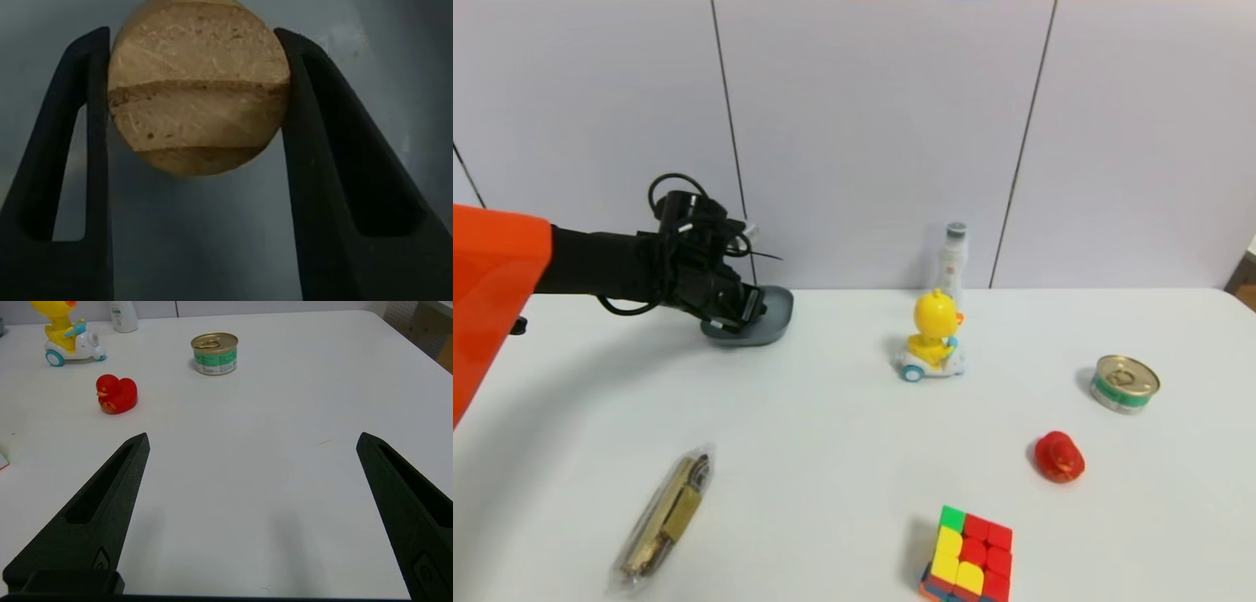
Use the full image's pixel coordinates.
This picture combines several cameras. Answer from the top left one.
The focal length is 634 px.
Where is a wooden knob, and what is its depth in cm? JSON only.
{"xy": [199, 79], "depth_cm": 10.6}
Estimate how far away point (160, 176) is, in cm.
15.3
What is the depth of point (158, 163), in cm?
10.9
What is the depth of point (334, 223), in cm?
7.9
